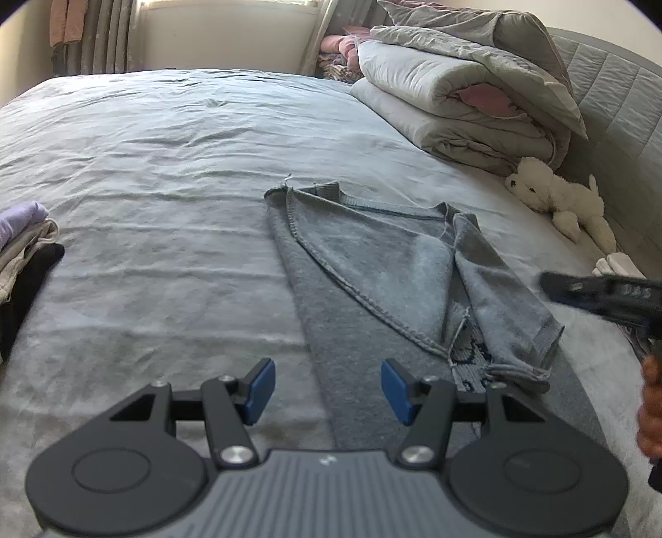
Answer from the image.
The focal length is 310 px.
**How far does the spot at pixel <562, 172> lie from the point of view of this shot? Answer in inches. No need to be exact.**
The spot at pixel <562, 172> appears at a camera distance of 28 inches.

**How far does the spot at pixel <84, 277> lie from the point of view of this shot? Answer in inches. No need to be exact.**
The spot at pixel <84, 277> appears at a camera distance of 7 inches.

**How far does the spot at pixel <327, 353> lie from the point of view of this shot? Answer in inches. No need to be exact.**
The spot at pixel <327, 353> appears at a camera distance of 8 inches.

**How far does the spot at pixel <498, 86> lie from the point of view of this shot? Answer in inches. No need to be exact.**
The spot at pixel <498, 86> appears at a camera distance of 20 inches.

**How far does the spot at pixel <406, 201> lie from the point of view of this shot? Answer in inches. No need to be exact.**
The spot at pixel <406, 201> appears at a camera distance of 15 inches.

